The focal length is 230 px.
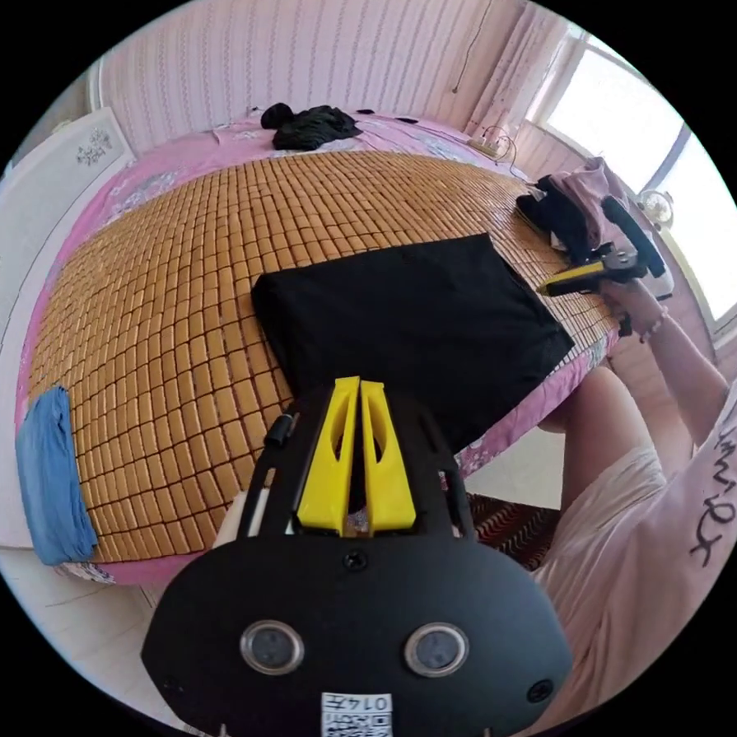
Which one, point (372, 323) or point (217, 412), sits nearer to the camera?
point (217, 412)

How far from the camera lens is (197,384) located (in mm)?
237

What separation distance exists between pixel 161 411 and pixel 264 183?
0.550 meters

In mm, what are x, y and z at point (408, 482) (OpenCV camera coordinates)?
(13, 37, 69)

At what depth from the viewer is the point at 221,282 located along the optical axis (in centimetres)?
30.0

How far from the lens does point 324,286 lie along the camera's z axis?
316 mm

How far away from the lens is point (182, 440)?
0.697 feet

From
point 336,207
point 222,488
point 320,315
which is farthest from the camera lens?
point 336,207

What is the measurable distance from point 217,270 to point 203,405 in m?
0.224

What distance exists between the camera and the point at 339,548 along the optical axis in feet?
0.152

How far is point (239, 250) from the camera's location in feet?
1.078

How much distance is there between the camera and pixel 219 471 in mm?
207

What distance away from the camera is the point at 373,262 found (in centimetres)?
35.1

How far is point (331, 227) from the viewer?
1.247ft

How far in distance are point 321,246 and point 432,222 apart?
0.269 m

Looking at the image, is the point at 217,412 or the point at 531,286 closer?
the point at 217,412

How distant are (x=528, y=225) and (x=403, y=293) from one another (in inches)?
25.16

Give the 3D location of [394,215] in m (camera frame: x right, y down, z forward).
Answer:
(0.056, -0.326, 0.432)

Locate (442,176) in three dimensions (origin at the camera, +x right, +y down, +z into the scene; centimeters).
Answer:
(24.2, -62.8, 58.5)

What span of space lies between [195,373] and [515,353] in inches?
18.18

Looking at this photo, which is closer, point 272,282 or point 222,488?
point 222,488

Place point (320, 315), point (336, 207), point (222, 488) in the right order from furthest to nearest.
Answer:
point (336, 207)
point (320, 315)
point (222, 488)

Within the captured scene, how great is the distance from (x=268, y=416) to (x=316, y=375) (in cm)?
7.3
